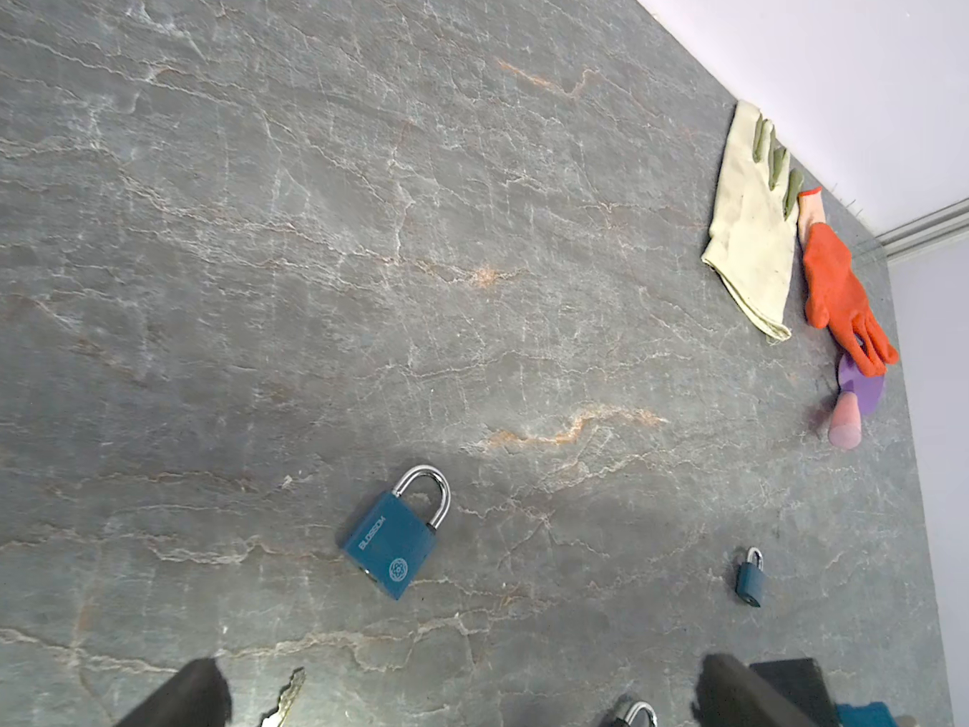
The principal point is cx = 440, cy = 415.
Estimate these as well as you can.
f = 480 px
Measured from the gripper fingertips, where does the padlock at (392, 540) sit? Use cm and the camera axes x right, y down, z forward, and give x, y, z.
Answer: (-2.8, 0.7, 14.1)
